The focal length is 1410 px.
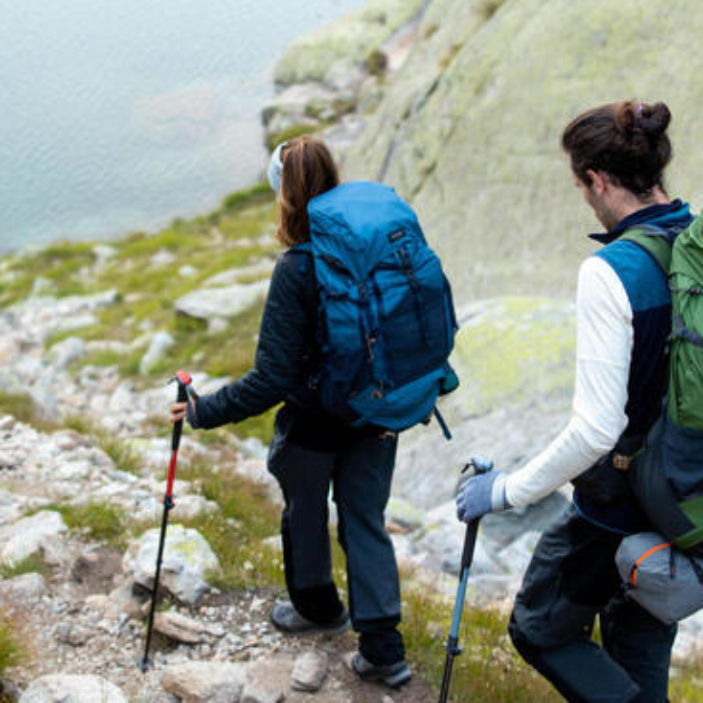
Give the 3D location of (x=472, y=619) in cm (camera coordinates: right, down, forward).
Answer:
(66, 145, 776)

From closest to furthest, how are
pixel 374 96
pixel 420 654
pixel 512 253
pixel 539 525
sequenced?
1. pixel 420 654
2. pixel 539 525
3. pixel 512 253
4. pixel 374 96

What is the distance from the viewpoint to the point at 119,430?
12.7m

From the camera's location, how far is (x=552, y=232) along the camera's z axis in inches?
565

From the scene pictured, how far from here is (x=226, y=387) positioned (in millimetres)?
6475

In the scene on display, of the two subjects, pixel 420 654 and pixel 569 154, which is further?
pixel 420 654

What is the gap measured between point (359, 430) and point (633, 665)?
1741 mm

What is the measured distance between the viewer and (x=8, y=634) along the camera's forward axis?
678 centimetres

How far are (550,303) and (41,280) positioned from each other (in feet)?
38.2

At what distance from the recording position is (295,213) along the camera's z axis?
606cm

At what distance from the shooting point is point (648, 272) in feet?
14.5

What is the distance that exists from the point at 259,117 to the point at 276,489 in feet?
63.0

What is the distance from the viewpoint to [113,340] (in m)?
17.9

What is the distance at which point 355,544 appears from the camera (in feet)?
22.0

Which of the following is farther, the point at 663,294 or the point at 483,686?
the point at 483,686

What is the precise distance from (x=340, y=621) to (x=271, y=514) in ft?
7.20

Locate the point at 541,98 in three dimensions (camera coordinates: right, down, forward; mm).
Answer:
(2071, -2758, 15175)

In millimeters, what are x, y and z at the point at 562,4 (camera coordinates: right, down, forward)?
(2417, -3970, 15861)

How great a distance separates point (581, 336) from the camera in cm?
447

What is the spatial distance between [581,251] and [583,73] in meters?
2.25

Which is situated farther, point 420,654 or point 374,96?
point 374,96

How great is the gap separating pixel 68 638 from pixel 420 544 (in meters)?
3.88

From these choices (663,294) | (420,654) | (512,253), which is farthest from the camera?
(512,253)
